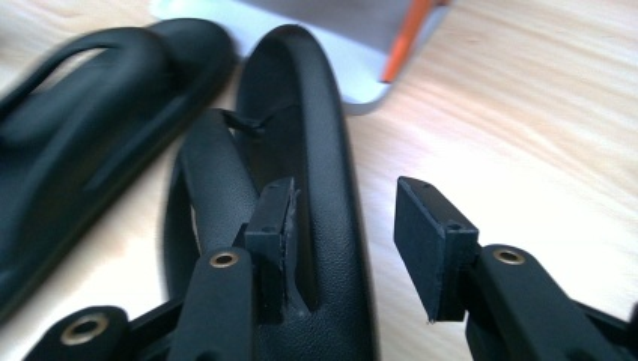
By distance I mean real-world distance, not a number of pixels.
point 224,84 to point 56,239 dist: 6 inches
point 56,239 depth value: 8 inches
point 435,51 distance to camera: 11 inches
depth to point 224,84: 10 inches
